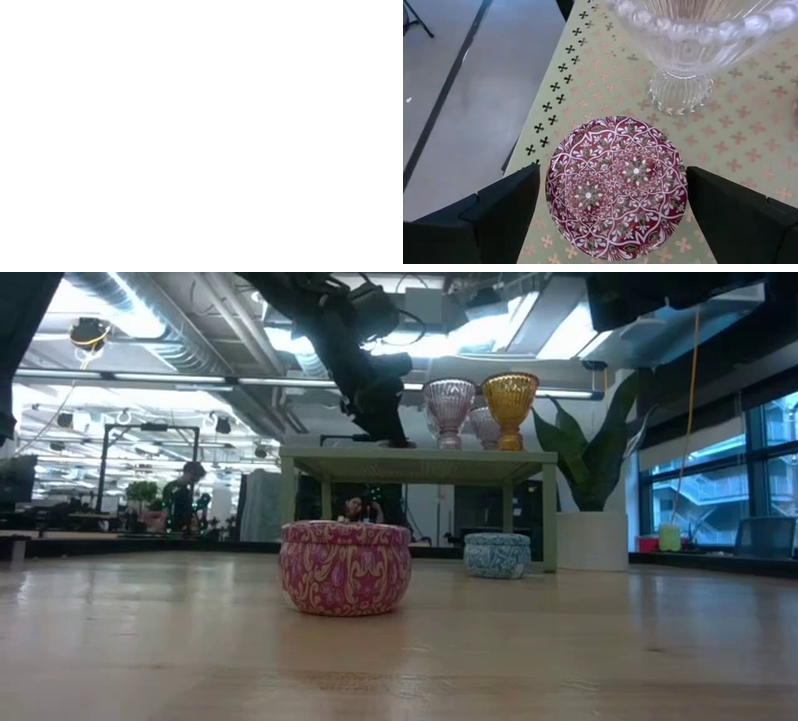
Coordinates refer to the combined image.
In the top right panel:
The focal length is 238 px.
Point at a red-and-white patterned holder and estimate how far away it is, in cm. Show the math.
Location: (615, 187)
Opposite edges: (546, 188), (687, 188)
Size in pixels = 687 - 546 = 141 px
Actual size ≈ 5.6 cm
Depth = focal length * actual size / size in pixels = 238 * 5.6 / 141 = 9.5 cm
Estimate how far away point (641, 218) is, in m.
0.090
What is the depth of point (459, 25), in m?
1.622
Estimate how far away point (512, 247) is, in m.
0.080
